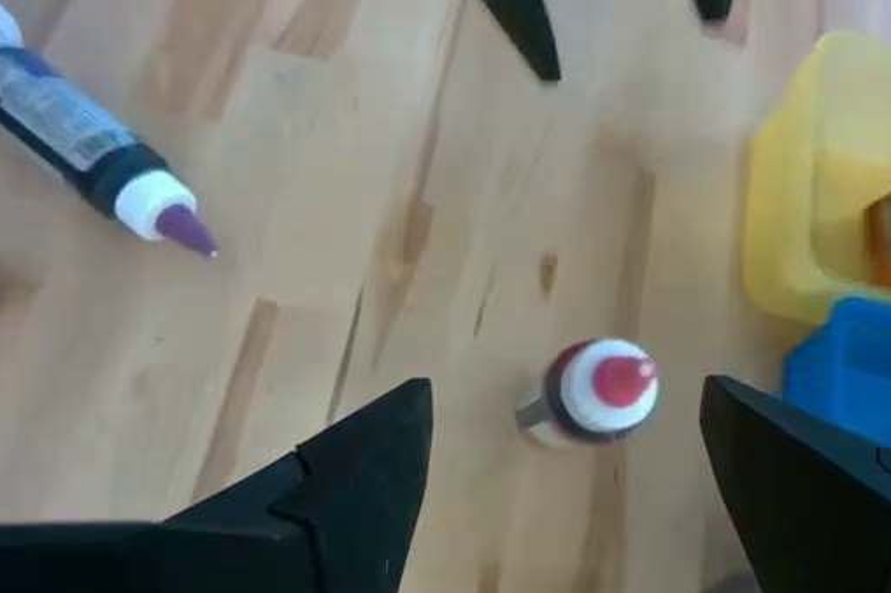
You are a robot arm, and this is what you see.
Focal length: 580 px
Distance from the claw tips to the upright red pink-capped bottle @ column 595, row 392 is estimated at 60 mm.
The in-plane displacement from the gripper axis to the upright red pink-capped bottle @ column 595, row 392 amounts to 9 mm right and 26 mm down.
